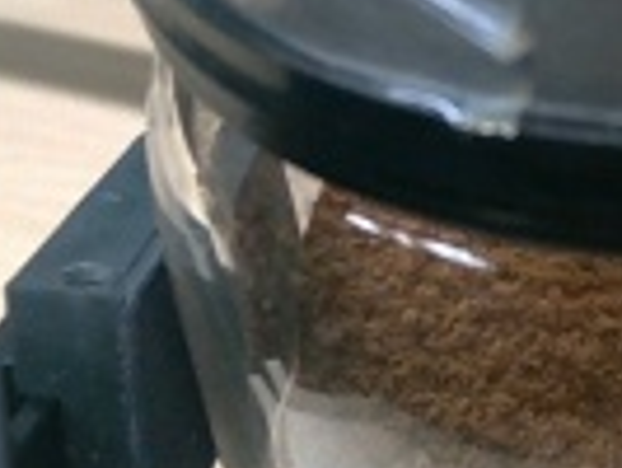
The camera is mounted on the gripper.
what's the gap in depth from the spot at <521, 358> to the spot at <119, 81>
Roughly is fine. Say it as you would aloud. thirty-nine centimetres
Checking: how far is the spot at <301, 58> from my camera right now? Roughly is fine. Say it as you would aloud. six centimetres
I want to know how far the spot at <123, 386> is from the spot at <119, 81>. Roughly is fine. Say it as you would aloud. thirty-eight centimetres
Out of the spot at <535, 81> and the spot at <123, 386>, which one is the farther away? the spot at <123, 386>
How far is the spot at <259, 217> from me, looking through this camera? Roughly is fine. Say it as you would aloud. seven centimetres
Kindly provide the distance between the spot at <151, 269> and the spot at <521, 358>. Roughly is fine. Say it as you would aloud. three centimetres
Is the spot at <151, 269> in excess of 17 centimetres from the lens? no
